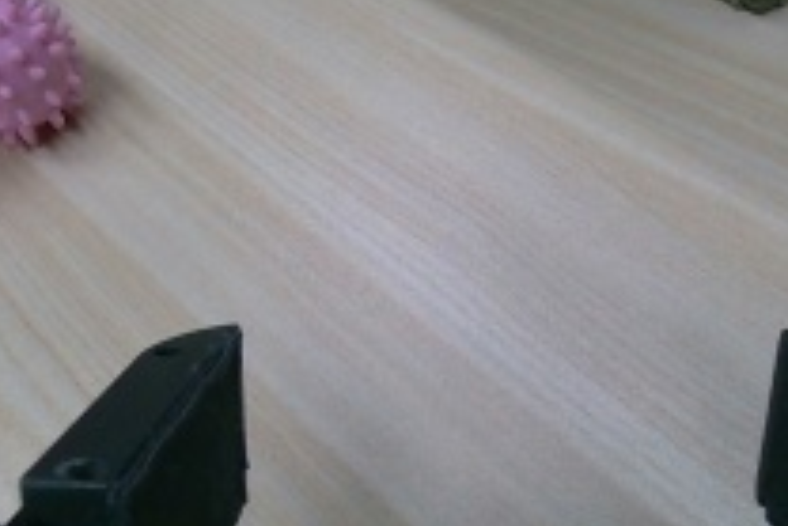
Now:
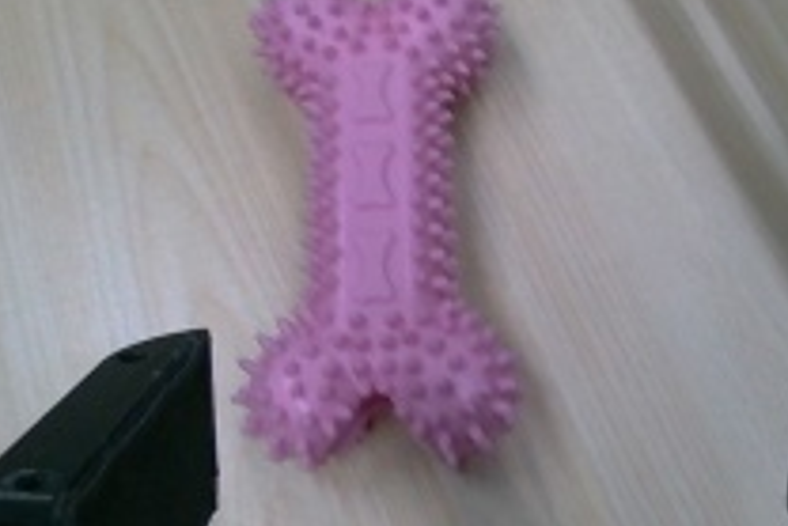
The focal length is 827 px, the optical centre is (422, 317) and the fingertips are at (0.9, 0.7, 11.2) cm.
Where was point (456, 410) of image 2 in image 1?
[8, 61]
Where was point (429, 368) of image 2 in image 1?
out of view
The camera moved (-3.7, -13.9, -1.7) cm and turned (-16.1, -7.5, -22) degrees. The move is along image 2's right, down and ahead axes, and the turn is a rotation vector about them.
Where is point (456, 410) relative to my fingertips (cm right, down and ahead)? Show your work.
Same point in image 1: (8, 61)
Lens distortion: small
With the camera's turn undone = (8, 61) rotated by (16.1, 7.5, 22) degrees = (263, -340)
Parallax in y = -340 − 410 = -750 px
Pixels from centre = -340 − 317 = -657 px
Depth = (focal length × move down − pixels from centre × move ahead) / parallax = (827 × (-13.9) − (-657) × (-1.7)) / (-750) = (-11495.3 − 1116.9) / (-750) = -12612.2 / (-750) = 16.8 cm
Right of the camera = (x − centre x) × depth / focal length = (456 − 422) × 16.8 / 827 = 0.7 cm
Down from the camera = (y − centre y) × depth / focal length = (410 − 317) × 16.8 / 827 = 1.9 cm
From the fingertips = (right, down, depth) − fingertips = (0.7, 1.9, 16.8) − (0.9, 0.7, 11.2) = (-0.2, 1.2, 5.6) cm
If I closed now, would that point be between the fingertips? no
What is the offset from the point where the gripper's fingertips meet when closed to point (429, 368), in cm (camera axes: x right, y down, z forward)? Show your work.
Same point in image 1: out of view, so can't triangulate
Depth ≈ 16.1 cm
Right of the camera = (x − centre x) × depth / focal length = (429 − 422) × 16.1 / 827 = 0.1 cm
Down from the camera = (y − centre y) × depth / focal length = (368 − 317) × 16.1 / 827 = 1.0 cm
From the fingertips = (right, down, depth) − fingertips = (0.1, 1.0, 16.1) − (0.9, 0.7, 11.2) = (-0.8, 0.3, 4.9) cm
If I closed now, would that point be between the fingertips? no
